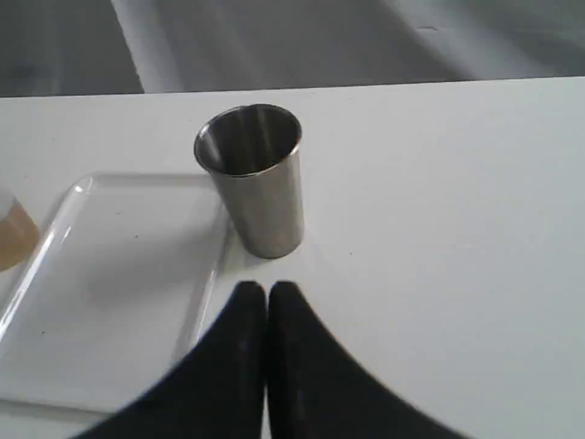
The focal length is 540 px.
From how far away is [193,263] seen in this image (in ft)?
1.71

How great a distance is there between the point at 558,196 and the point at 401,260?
6.51 inches

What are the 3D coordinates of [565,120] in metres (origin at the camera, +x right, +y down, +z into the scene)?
(0.289, -0.106, 0.598)

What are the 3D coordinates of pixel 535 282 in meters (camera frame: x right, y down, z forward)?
(0.201, 0.052, 0.469)

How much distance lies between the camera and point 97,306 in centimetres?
49.7

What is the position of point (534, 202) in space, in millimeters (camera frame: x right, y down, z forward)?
(226, -16, 526)

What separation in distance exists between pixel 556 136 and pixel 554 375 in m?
0.28

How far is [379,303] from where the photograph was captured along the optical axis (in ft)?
1.54

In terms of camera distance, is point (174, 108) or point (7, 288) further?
point (174, 108)

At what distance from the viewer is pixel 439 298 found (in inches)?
18.37

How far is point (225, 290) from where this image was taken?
1.622 feet

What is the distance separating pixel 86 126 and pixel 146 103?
82mm

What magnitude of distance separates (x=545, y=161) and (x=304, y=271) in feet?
0.89

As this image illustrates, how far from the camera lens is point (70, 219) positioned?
1.886 ft

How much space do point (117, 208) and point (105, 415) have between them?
0.23 meters

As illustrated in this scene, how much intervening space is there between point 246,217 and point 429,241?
0.17m

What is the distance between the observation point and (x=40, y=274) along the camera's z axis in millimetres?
531

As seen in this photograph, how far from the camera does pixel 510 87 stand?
2.125ft

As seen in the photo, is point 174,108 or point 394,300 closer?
point 394,300

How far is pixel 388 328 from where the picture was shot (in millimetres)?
453
